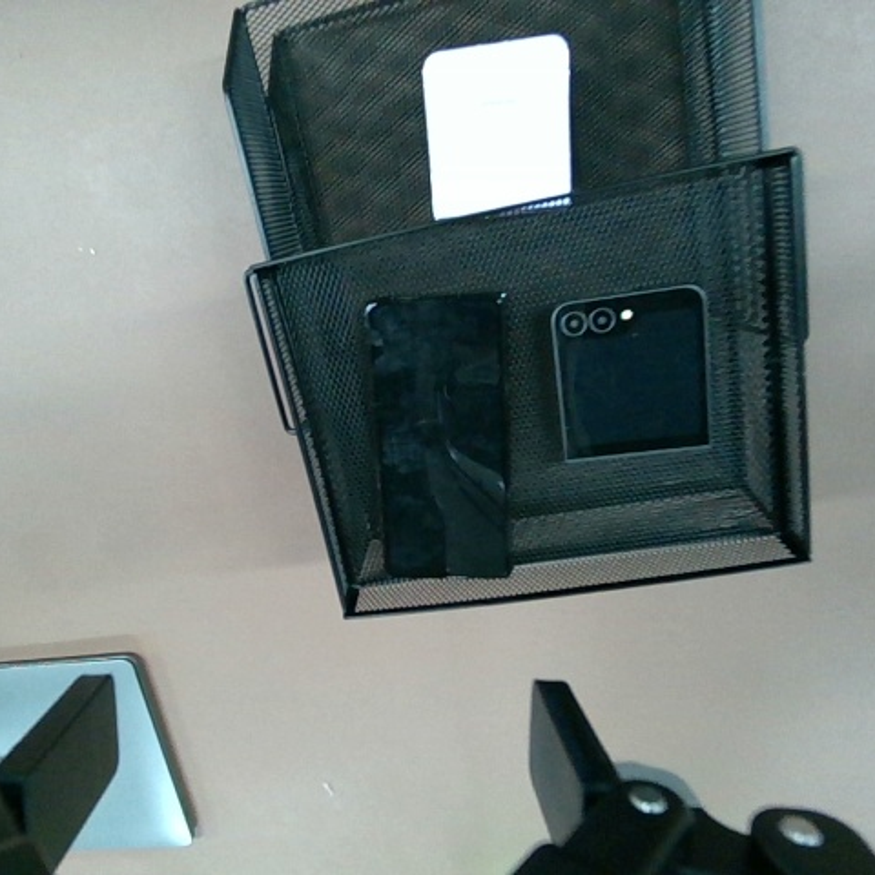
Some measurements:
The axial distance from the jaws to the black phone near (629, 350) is 0.187 m.
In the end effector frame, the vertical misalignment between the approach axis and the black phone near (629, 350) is 0.082 m up.
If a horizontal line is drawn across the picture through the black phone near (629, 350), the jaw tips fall below it.
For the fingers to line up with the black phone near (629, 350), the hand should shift 0.135 m right.
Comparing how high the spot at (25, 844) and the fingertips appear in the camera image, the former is lower.
